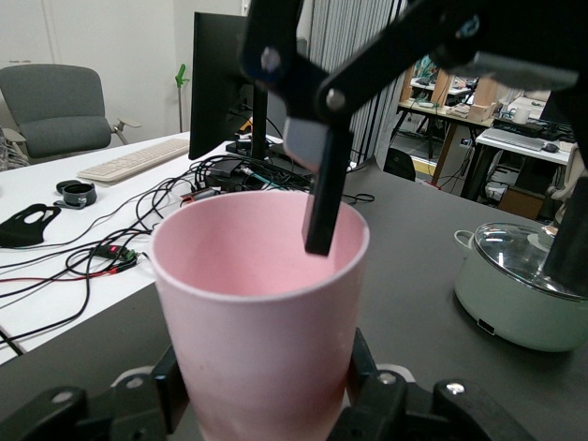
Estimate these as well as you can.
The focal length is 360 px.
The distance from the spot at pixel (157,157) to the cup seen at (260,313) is 1.197 m.
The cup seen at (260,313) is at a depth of 0.081 m.
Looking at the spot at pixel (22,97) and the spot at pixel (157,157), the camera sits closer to the spot at pixel (157,157).
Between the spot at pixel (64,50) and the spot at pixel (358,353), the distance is 2.398 m.
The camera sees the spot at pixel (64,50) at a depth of 1.936 m.
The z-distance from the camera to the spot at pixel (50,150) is 1.752 m.
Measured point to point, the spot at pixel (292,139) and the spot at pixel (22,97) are 2.089 m apart.
